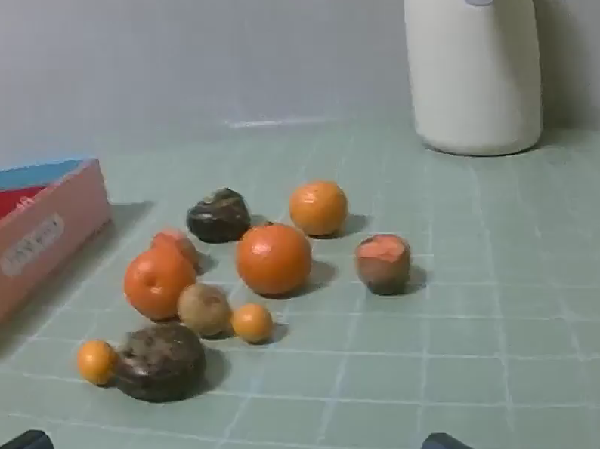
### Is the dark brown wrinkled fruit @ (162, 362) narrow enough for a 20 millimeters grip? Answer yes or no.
no

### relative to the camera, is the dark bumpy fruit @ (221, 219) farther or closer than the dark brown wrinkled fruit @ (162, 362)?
farther

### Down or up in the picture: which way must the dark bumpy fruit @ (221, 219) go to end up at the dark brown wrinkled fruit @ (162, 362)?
down

